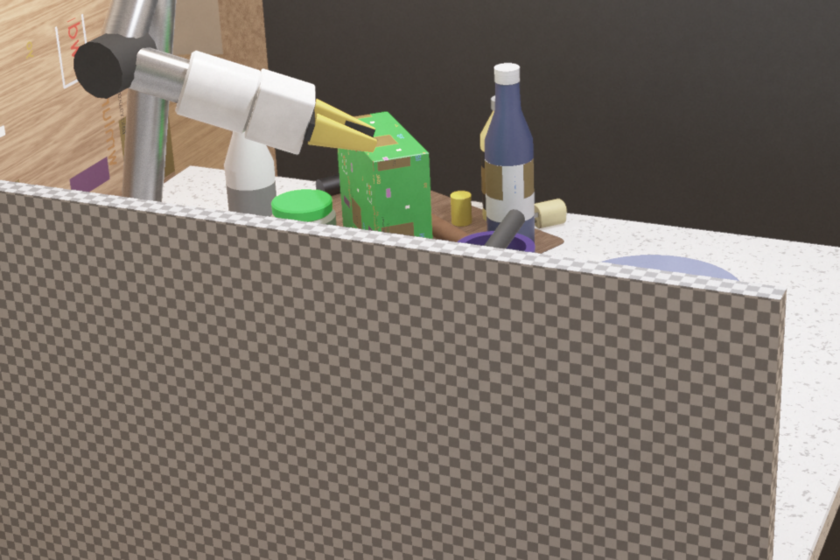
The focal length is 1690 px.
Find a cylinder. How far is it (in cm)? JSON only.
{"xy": [461, 208], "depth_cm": 218.1}
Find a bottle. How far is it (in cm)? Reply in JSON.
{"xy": [508, 155], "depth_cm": 205.7}
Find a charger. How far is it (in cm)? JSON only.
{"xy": [549, 213], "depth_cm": 216.2}
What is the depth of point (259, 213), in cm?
204.4
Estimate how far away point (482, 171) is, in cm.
218.2
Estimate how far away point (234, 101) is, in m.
1.699
